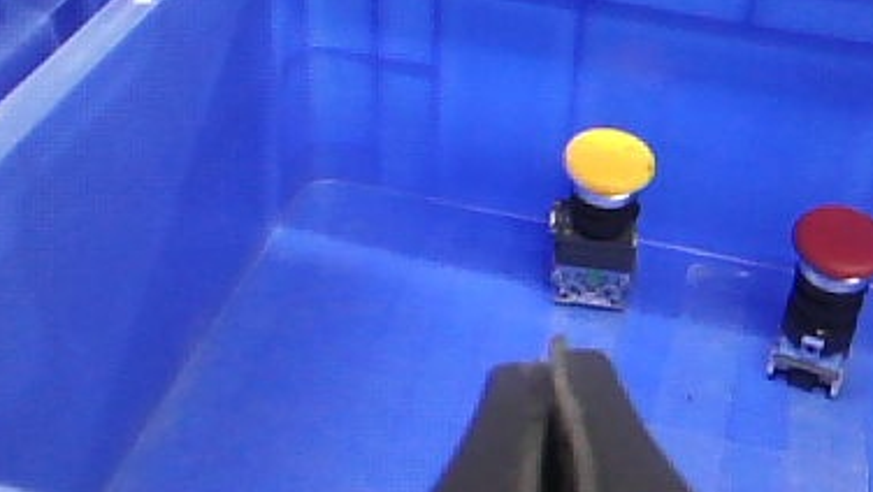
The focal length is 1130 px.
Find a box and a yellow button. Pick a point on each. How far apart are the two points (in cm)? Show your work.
Box: at (172, 337), depth ≈ 43.3 cm
Yellow button: at (611, 163), depth ≈ 45.3 cm
Offset in the image plane ≈ 18.0 cm
Depth offset = 45.3 - 43.3 = 2.0 cm
Distance = √(offset in the image plane² + depth offset²) = √(18.0² + 2.0²) = 18.1 cm
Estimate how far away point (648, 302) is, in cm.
49.4
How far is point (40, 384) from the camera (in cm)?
34.6
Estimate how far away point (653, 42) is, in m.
0.462
